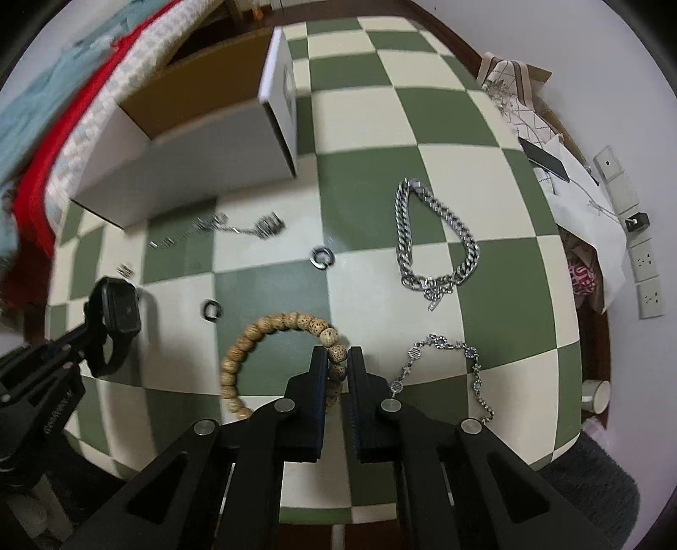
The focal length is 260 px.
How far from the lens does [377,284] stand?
0.492ft

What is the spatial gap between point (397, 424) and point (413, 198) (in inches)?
5.43

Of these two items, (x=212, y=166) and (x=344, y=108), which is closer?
(x=212, y=166)

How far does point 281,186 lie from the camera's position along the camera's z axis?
169 mm

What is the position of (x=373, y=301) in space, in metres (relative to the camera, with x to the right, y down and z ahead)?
(0.021, 0.008, 0.148)

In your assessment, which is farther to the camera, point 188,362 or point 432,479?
point 188,362

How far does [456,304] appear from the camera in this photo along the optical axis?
14.3cm

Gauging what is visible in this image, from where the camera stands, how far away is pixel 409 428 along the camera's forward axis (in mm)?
64

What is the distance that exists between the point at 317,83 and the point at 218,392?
0.270m

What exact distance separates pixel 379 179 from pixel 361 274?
6.8cm

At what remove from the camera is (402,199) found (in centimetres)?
15.7

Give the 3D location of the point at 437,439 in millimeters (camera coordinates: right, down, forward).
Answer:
(28, 43, 60)

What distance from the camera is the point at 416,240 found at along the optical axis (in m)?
0.153

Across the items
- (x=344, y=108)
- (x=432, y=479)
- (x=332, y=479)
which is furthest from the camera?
(x=344, y=108)

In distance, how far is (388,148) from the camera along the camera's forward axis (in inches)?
6.62

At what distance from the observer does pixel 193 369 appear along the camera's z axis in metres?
0.150

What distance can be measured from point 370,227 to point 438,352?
0.279ft
